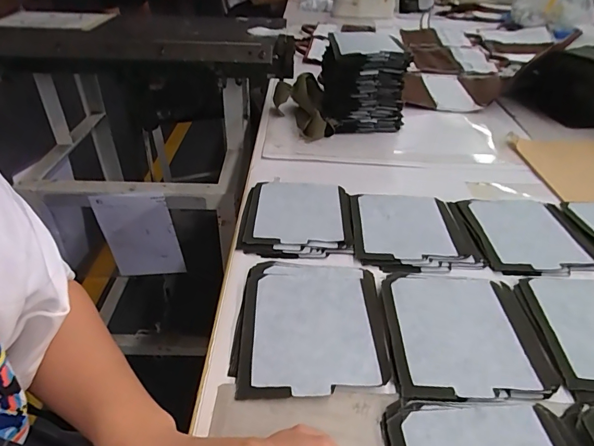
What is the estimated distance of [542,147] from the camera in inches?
28.70

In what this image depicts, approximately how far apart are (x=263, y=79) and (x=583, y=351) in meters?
0.625

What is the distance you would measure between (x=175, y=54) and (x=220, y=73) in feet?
0.286

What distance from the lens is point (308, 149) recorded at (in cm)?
65.6

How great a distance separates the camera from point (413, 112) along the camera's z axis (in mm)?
834

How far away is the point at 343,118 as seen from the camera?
0.708 m

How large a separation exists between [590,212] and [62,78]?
108.3 cm

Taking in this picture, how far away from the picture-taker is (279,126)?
28.78 inches

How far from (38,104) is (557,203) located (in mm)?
962

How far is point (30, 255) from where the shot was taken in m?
0.256

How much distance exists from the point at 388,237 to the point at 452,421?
218 millimetres

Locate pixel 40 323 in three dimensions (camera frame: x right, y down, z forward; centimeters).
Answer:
(-18.5, 7.2, 28.6)

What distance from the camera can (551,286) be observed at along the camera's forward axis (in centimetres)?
42.2

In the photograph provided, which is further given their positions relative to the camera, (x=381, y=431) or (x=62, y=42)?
(x=62, y=42)

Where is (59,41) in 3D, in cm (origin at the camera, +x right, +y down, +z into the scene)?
(-41.2, -31.4, 69.0)

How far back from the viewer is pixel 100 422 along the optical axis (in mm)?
274

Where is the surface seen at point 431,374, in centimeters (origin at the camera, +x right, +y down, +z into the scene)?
(11.3, 12.7, 33.4)

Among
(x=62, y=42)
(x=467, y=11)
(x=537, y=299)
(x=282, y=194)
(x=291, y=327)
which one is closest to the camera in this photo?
(x=291, y=327)

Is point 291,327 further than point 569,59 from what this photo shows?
No

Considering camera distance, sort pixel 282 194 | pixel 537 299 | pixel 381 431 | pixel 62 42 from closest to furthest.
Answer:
pixel 381 431 → pixel 537 299 → pixel 282 194 → pixel 62 42

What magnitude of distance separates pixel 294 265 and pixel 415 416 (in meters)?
0.189

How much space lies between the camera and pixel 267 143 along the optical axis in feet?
2.214

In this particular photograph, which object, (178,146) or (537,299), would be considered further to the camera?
(178,146)
